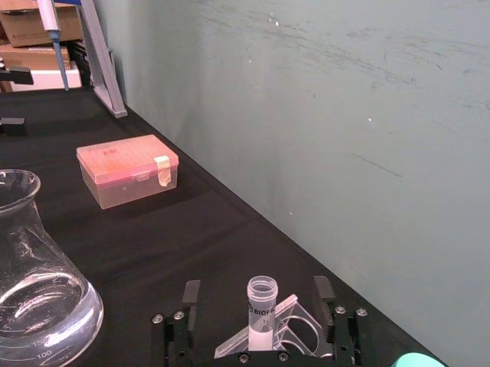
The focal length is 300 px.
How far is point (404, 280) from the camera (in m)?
0.67
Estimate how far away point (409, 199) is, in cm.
60.9
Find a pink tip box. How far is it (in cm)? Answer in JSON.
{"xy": [128, 170], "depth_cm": 38.4}
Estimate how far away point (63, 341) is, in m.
0.22
